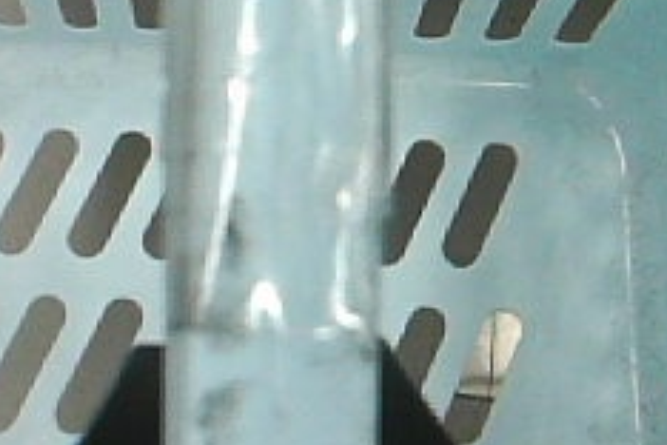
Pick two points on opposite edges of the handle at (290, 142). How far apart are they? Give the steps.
True size: about 1.5 cm
Endpoints: (168, 141), (384, 143)
Apparent size = sqrt((384 - 168)^2 + (143 - 141)^2) = 216 px
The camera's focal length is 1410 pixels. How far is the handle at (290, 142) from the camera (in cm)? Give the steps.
Depth = focal length * true size / apparent size = 1410 * 1.5 / 216 = 9.8 cm
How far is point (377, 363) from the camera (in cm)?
9.2
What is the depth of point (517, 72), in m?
0.345
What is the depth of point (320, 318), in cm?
9.1
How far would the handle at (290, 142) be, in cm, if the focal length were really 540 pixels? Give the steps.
Depth = focal length * true size / apparent size = 540 * 1.5 / 216 = 3.8 cm
